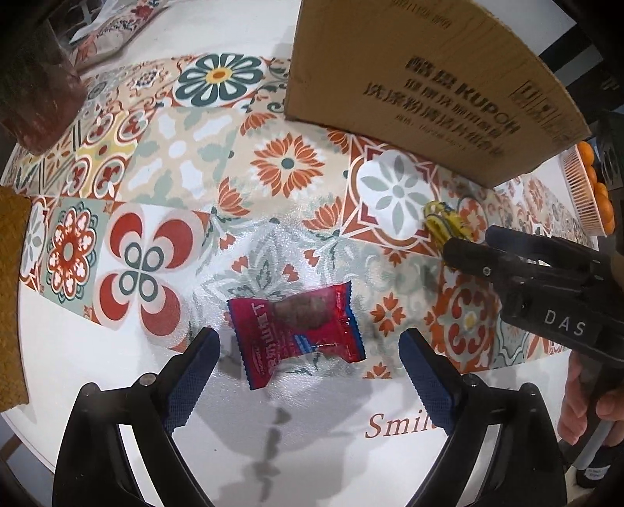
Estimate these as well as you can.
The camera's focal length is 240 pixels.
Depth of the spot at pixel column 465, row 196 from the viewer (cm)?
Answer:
19.6 centimetres or so.
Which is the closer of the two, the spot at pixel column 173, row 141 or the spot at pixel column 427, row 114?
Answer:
The spot at pixel column 427, row 114 is the nearer one.
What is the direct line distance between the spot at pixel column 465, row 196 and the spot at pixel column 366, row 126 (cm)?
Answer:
About 12.2 centimetres.
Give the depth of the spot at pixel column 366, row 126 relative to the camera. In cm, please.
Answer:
About 16.5 centimetres.
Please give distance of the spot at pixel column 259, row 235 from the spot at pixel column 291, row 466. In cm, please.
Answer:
Roughly 18.0 centimetres.
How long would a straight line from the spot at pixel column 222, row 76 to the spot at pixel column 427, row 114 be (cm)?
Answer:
approx 19.1 centimetres
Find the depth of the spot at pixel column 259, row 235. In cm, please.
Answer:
Depth: 15.8 centimetres.
